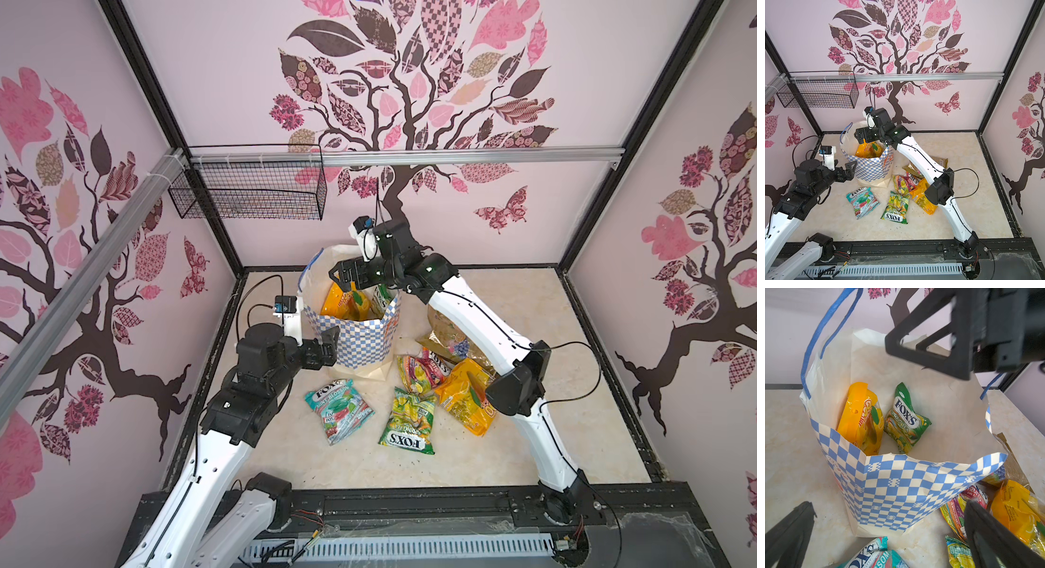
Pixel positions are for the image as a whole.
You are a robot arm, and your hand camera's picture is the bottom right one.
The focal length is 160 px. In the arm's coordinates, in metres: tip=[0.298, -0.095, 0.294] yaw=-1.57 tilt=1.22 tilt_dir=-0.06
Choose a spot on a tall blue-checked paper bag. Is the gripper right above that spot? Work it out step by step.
Tall blue-checked paper bag: at (902, 482)
Where the gripper would land: (863, 554)
Error right in the image ≈ 0.026 m
Error up in the image ≈ 0.039 m
Image right, in the arm's axes = (cos(yaw), sin(yaw)) = (cos(-1.57), sin(-1.57)) = (0.001, -1.000)
Image up, in the arm's axes = (-sin(yaw), cos(yaw)) = (1.000, 0.001)
Move = error right × image right + error up × image up = 0.026 × (0.001, -1.000) + 0.039 × (1.000, 0.001) = (0.039, -0.026) m
New position = tip + move = (0.298, -0.095) + (0.039, -0.026) = (0.337, -0.121) m
Distance to move = √(0.039² + (-0.026)²) = 0.047 m
Lined up (within 0.02 m)? 0.047 ≥ 0.02, so no
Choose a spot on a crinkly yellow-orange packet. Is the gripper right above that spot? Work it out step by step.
Crinkly yellow-orange packet: at (859, 419)
Where the gripper would land: (863, 554)
Error right in the image ≈ -0.033 m
Error up in the image ≈ 0.203 m
Image right, in the arm's axes = (cos(yaw), sin(yaw)) = (cos(-1.57), sin(-1.57)) = (0.001, -1.000)
Image up, in the arm's axes = (-sin(yaw), cos(yaw)) = (1.000, 0.001)
Move = error right × image right + error up × image up = -0.033 × (0.001, -1.000) + 0.203 × (1.000, 0.001) = (0.203, 0.033) m
New position = tip + move = (0.298, -0.095) + (0.203, 0.033) = (0.501, -0.062) m
Distance to move = √(0.203² + 0.033²) = 0.206 m
Lined up (within 0.02 m)? 0.206 ≥ 0.02, so no
